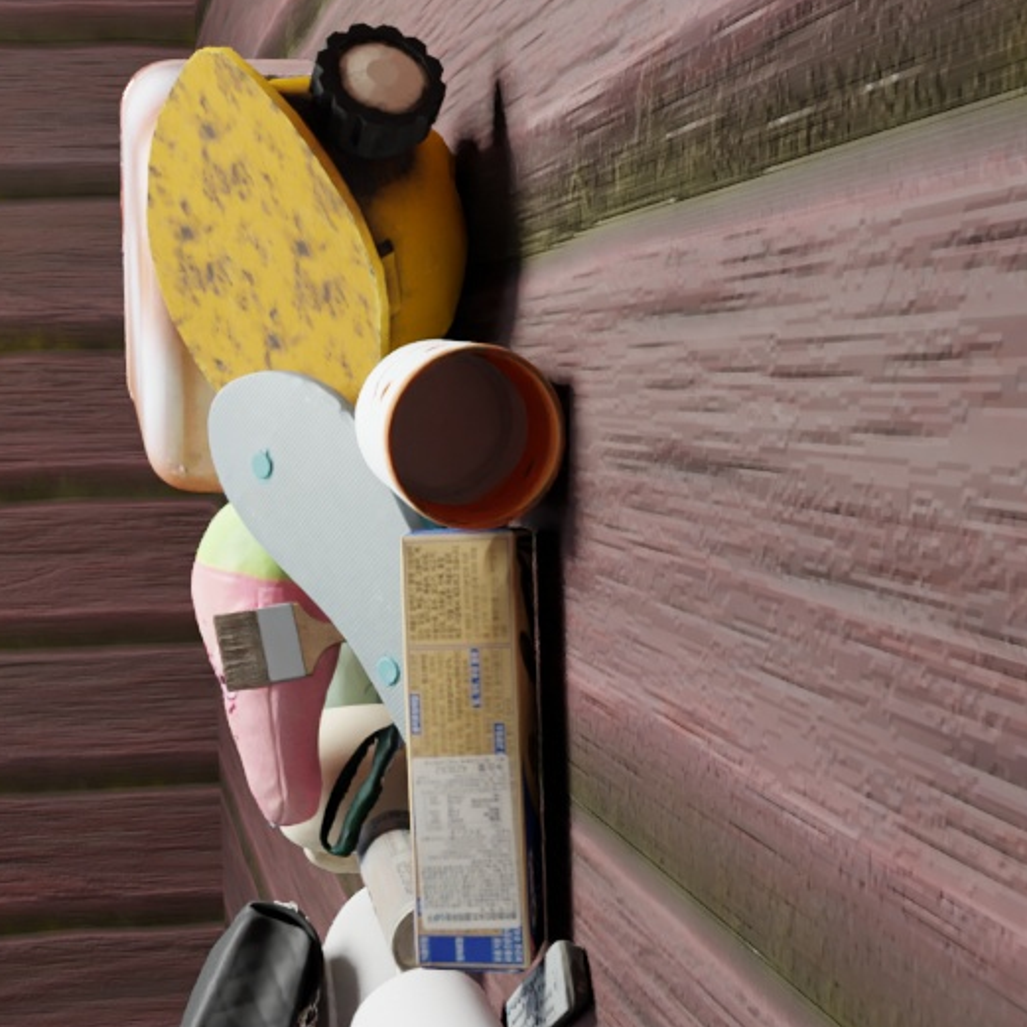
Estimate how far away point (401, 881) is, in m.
1.060
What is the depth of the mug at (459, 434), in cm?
84.5
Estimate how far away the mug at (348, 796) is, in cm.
120.0
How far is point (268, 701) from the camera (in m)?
1.062
